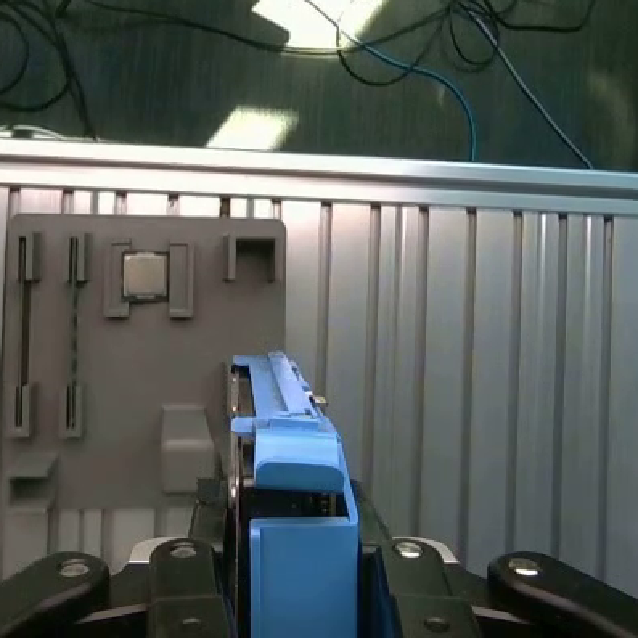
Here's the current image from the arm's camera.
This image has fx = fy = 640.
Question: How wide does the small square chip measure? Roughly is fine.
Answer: about 0.03 meters

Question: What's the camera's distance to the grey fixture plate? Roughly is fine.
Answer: about 0.47 meters

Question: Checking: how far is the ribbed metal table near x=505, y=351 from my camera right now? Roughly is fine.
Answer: about 0.52 meters

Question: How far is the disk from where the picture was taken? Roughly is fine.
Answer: about 0.12 meters

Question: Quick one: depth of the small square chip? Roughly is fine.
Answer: about 0.47 meters

